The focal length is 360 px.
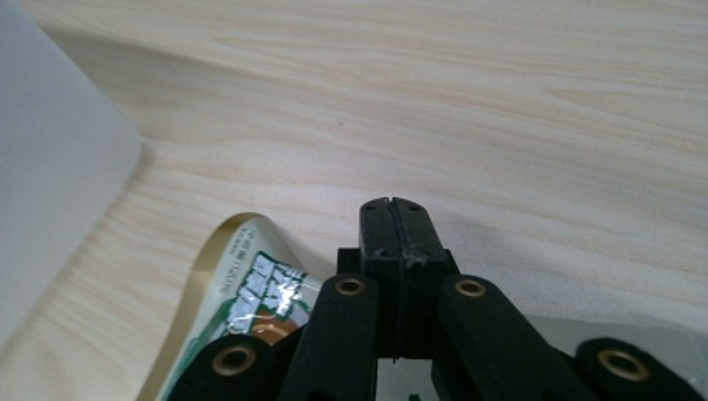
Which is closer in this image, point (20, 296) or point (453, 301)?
point (453, 301)

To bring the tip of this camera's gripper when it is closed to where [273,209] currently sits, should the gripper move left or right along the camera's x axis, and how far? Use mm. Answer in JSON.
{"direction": "left", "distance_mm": 42}

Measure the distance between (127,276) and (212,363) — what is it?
0.384 feet

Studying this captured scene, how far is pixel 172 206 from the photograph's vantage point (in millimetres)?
160

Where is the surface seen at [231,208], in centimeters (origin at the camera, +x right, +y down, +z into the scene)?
(-5.2, 0.3, 15.3)

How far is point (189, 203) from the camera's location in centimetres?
15.9

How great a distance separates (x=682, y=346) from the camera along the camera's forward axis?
0.10 meters

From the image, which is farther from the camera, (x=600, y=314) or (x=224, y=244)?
(x=224, y=244)

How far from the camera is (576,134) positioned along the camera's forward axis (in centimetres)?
13.8

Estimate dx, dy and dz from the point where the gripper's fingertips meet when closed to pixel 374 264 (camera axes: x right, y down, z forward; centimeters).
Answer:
(-0.4, 0.7, -3.6)

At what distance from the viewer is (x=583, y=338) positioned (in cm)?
10.9

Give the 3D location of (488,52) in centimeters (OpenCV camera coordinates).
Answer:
(6.1, -6.7, 16.4)

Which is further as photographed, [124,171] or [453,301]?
[124,171]

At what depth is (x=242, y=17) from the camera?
0.21m

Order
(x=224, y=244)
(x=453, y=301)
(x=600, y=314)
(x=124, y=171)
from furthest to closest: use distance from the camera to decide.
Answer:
(x=124, y=171) > (x=224, y=244) > (x=600, y=314) > (x=453, y=301)

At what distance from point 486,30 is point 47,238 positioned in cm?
20.6

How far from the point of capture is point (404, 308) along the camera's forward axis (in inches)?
3.04

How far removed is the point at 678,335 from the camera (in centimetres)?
10.5

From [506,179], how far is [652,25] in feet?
0.32

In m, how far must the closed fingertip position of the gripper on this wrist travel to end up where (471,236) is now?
0.04

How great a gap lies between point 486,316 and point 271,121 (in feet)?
0.45

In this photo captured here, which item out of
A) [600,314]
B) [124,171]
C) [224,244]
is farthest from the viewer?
[124,171]

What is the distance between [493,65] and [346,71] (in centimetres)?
6.7

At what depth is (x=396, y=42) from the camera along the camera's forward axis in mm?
178

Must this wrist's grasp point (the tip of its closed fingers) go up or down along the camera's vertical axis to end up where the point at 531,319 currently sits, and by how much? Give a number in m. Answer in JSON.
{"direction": "down", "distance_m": 0.031}

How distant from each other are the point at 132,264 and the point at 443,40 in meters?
0.17

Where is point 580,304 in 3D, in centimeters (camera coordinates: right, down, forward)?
(7.1, 3.3, 11.3)
